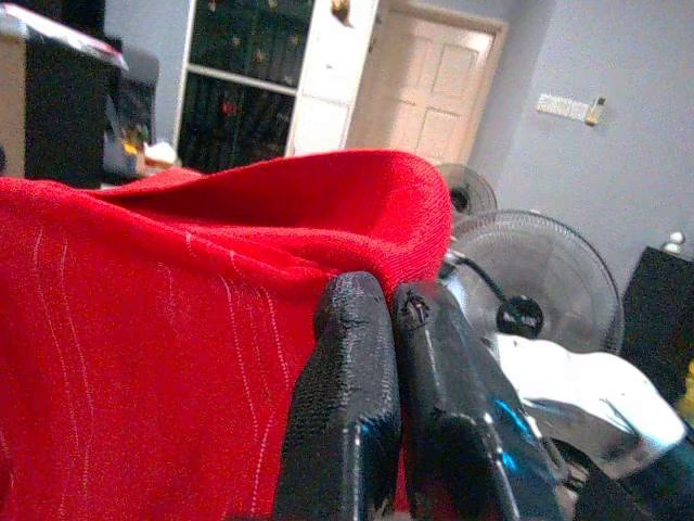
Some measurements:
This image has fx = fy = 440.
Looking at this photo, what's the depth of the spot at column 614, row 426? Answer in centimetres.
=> 28.0 cm
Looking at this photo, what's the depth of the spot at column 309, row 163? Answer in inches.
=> 5.9 in
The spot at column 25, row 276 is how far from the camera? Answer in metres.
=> 0.155 m
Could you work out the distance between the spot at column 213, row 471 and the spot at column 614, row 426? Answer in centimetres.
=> 26.5 cm
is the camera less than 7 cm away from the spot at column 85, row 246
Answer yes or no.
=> no
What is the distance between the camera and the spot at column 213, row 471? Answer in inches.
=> 4.9 in
